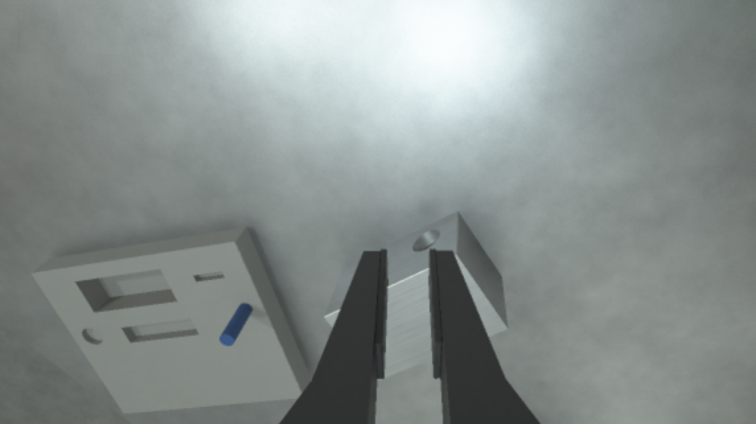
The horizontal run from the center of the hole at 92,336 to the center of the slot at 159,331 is 2.2 in.
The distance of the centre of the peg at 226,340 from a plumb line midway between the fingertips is 7.7 in.
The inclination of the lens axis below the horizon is 59°.
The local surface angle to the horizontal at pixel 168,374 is 0°.
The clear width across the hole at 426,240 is 0.8 in.
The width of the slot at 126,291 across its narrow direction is 1.1 in.
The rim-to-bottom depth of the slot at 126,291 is 0.7 in.
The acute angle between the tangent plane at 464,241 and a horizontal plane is 90°.
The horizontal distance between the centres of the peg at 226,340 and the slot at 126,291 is 3.3 in.
